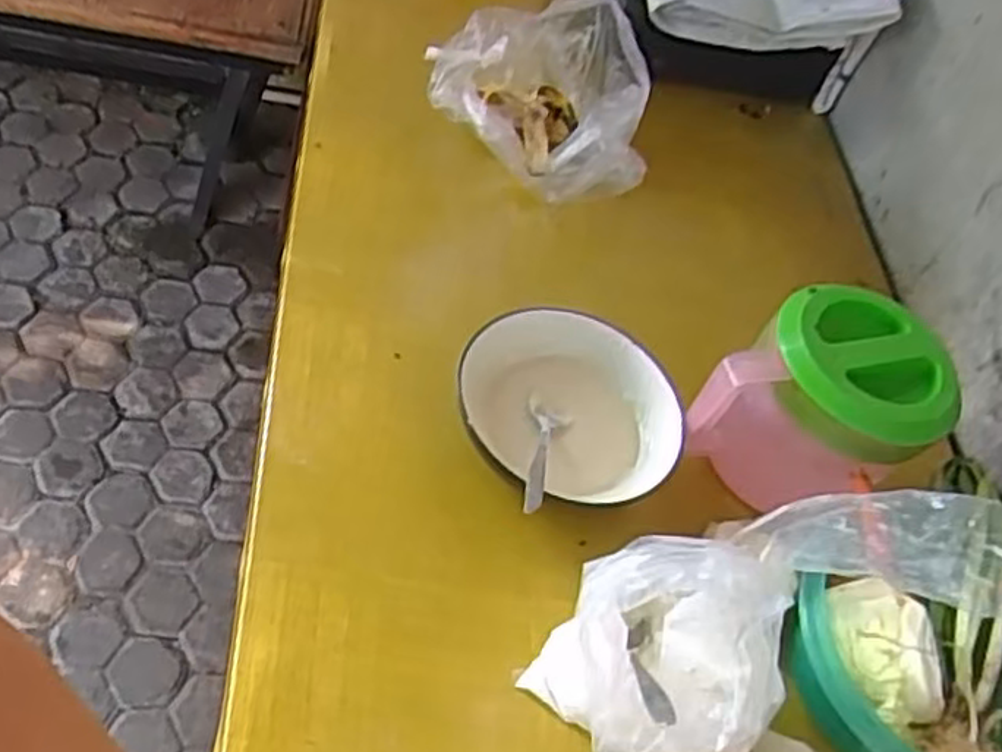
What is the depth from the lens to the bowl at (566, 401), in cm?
74.1
